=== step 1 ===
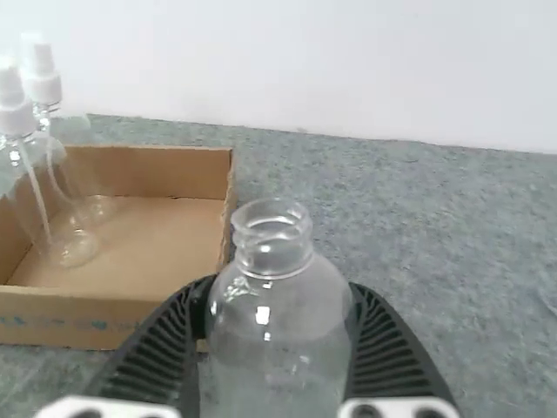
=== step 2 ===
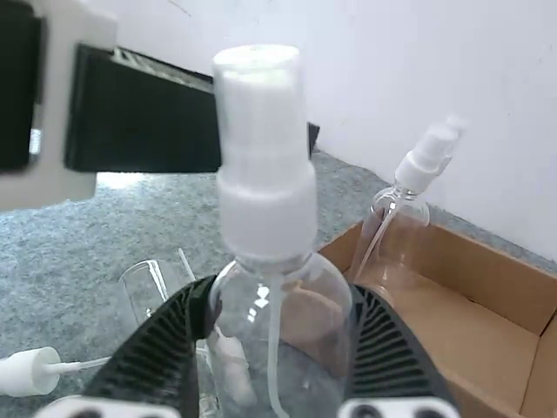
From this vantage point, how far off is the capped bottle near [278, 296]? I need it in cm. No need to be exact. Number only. 10
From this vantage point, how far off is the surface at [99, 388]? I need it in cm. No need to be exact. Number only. 8
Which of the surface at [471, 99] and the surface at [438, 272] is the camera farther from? surface at [471, 99]
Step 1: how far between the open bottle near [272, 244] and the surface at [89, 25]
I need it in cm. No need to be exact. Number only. 47
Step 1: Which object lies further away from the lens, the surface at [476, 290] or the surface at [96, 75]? surface at [96, 75]
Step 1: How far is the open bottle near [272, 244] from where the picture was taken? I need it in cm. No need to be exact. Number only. 10
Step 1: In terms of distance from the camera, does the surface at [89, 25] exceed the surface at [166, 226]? yes
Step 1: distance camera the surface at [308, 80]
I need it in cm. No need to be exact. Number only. 46
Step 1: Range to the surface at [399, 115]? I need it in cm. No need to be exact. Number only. 48
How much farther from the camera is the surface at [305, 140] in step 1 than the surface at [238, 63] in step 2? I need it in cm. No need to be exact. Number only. 35
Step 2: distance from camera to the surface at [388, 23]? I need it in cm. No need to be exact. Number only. 51
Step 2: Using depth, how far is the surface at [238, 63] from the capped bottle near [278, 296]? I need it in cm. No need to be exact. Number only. 6
